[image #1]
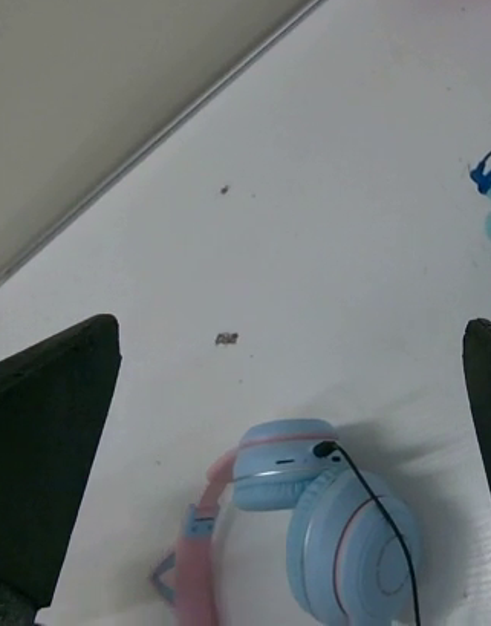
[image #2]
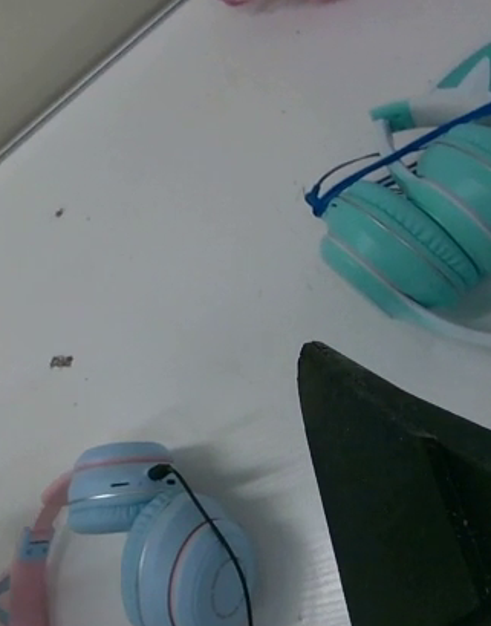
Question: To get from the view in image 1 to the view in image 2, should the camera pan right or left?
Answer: right

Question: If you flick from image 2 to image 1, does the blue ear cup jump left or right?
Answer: right

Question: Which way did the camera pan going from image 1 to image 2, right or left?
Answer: right

